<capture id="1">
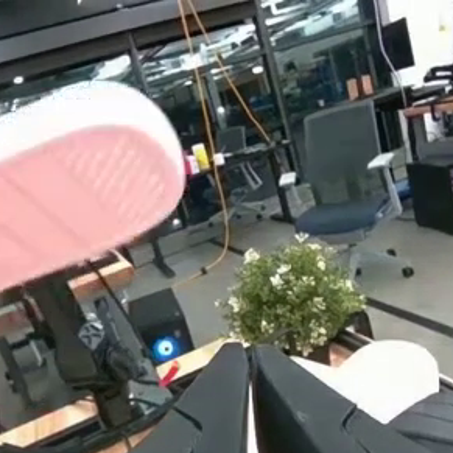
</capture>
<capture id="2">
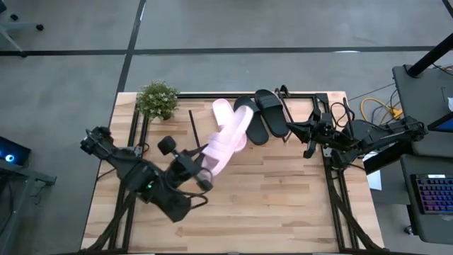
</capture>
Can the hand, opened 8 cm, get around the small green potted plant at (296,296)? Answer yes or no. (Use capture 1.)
no
